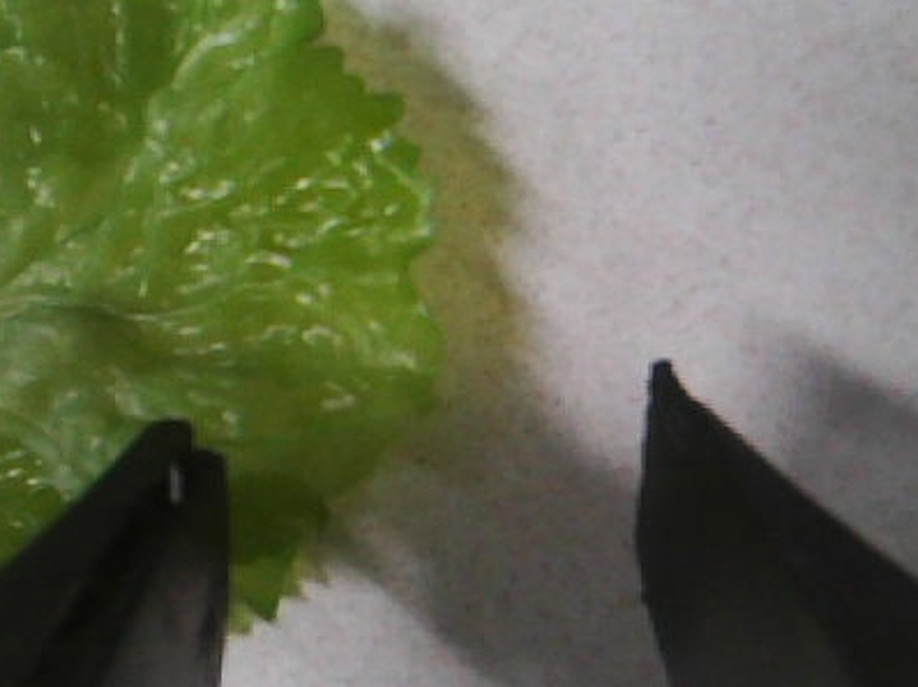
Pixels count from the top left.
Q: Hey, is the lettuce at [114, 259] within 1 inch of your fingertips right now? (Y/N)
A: N.
